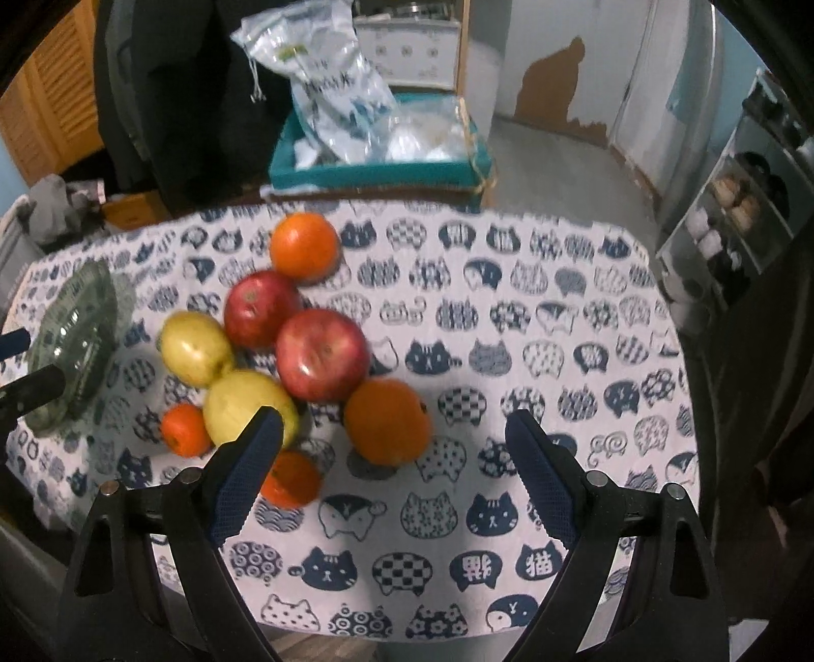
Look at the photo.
Operator: For this image, determine the depth of the orange at (388, 423). Reply in plain English.
Robot: The camera depth at the orange at (388, 423) is 19.1 centimeters.
Operator: Determine the physical width of the red apple at (323, 352). Reply in plain English.
Robot: The red apple at (323, 352) is approximately 6.7 centimeters in width.
Operator: open gripper how much for the orange at (388, 423)? Reply in plain English.
Robot: To fit around the orange at (388, 423), the fingers should spread 5.4 centimeters.
Operator: What's the distance to the red apple at (323, 352) from the camera position? Reply in plain English.
Robot: Looking through the camera, the red apple at (323, 352) is about 21.1 centimeters away.
